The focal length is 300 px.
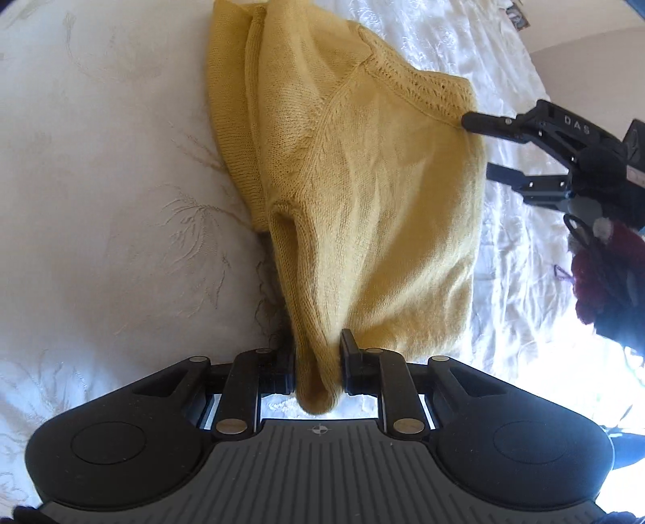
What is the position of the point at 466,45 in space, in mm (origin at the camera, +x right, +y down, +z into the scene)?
(207, -316, 296)

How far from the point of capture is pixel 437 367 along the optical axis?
0.282 ft

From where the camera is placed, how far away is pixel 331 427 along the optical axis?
2.43 inches

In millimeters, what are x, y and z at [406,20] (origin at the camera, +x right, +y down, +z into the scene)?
(86, -249, 212)

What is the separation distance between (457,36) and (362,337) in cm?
41.5

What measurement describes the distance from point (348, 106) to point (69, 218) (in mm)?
125

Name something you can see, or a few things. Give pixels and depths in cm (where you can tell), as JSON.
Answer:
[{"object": "yellow knit sweater", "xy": [363, 202], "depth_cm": 12.9}, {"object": "dark maroon fuzzy cloth", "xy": [597, 282]}, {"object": "white embroidered bedspread", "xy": [100, 181], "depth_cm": 8.5}]

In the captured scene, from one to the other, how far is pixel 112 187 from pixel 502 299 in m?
0.328

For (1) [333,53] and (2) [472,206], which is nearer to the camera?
(1) [333,53]

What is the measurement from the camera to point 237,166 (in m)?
0.112

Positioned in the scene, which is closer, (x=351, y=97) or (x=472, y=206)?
(x=351, y=97)

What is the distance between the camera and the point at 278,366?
0.095 meters

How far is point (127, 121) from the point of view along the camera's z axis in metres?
0.091

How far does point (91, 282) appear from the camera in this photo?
0.080m

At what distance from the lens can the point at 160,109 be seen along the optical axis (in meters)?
0.098

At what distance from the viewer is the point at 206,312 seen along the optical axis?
10.8 cm

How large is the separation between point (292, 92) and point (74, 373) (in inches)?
4.95
